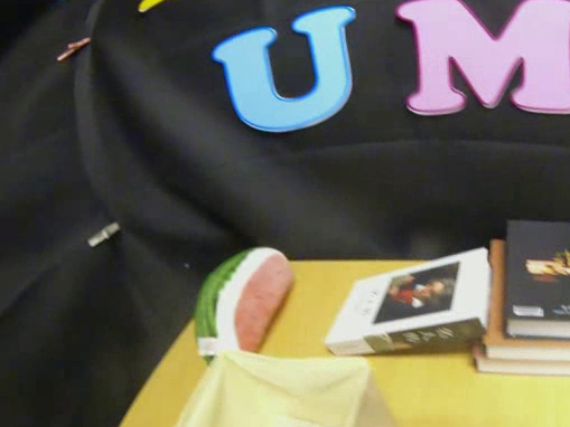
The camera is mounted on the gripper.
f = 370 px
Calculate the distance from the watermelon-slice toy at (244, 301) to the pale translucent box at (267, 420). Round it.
0.26 m.
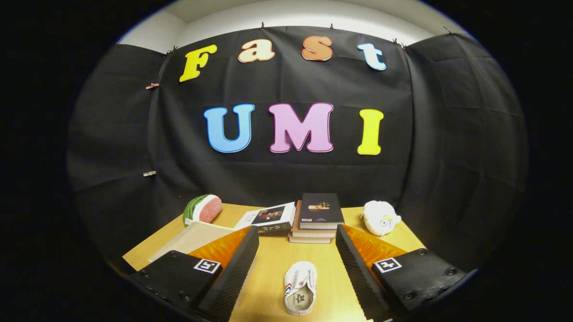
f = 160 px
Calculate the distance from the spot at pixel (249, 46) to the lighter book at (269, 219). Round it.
1.17 m.
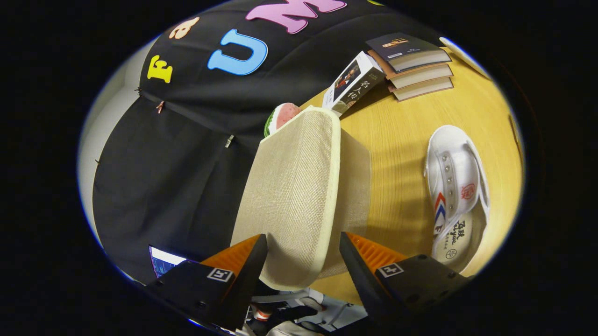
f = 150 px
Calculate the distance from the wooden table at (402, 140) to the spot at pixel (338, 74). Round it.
0.58 m.
